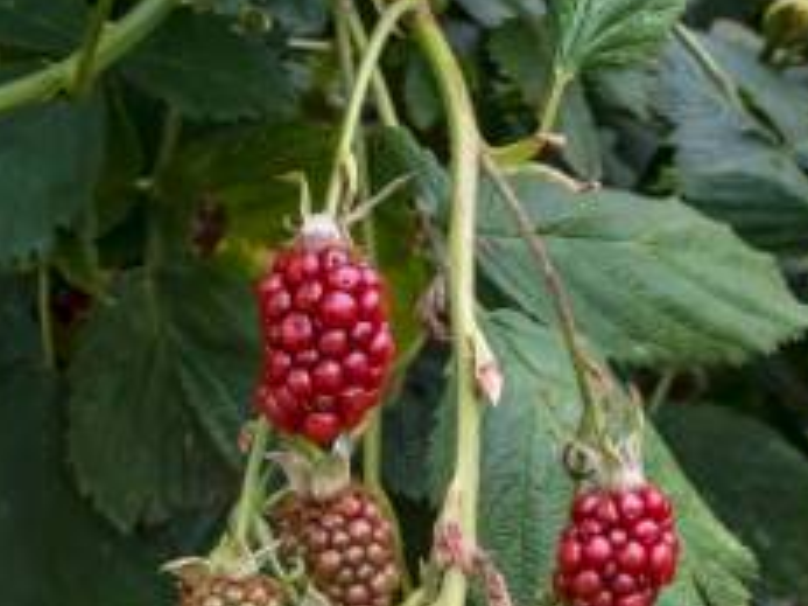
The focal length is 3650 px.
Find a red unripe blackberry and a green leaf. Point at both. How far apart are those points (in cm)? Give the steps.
Red unripe blackberry: pixel (323, 334), depth ≈ 41.6 cm
Green leaf: pixel (641, 274), depth ≈ 49.0 cm
Difference across the image ≈ 3.8 cm
Depth difference = 49.0 - 41.6 = 7.4 cm
Distance = √(difference across the image² + depth difference²) = √(3.8² + 7.4²) = 8.3 cm
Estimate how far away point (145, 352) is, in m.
0.565
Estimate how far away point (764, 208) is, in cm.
60.8
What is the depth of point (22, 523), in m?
0.594
